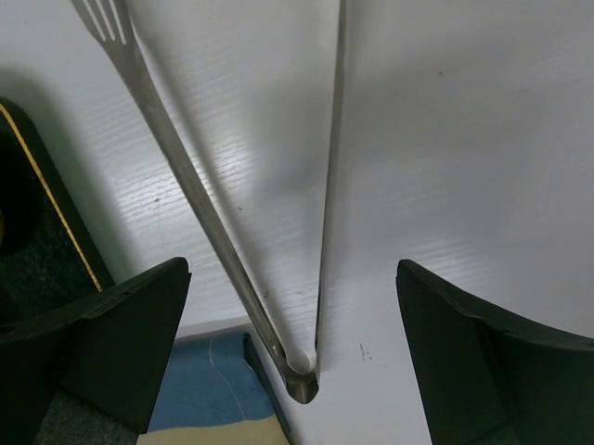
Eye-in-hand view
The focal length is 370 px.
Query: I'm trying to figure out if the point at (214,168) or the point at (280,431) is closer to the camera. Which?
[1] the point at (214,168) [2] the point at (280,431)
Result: [1] the point at (214,168)
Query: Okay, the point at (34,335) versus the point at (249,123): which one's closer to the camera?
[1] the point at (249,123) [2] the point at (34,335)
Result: [2] the point at (34,335)
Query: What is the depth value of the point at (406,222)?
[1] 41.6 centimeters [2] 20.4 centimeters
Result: [2] 20.4 centimeters
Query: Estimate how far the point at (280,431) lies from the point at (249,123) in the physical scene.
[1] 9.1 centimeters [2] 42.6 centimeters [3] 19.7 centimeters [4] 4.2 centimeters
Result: [3] 19.7 centimeters
